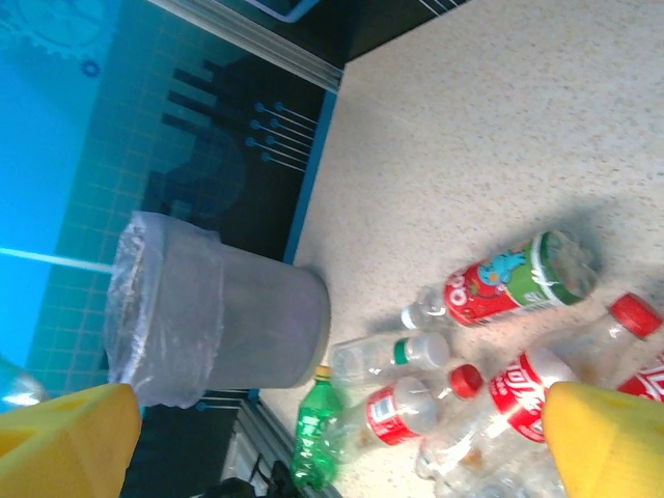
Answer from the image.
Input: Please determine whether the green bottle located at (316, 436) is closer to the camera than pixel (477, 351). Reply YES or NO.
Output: NO.
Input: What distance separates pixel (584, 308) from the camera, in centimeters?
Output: 34.3 centimeters.
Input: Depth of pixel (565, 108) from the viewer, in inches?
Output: 15.6 inches.
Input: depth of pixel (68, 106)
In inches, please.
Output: 26.3 inches.
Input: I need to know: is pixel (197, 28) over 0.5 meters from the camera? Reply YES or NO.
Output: YES.
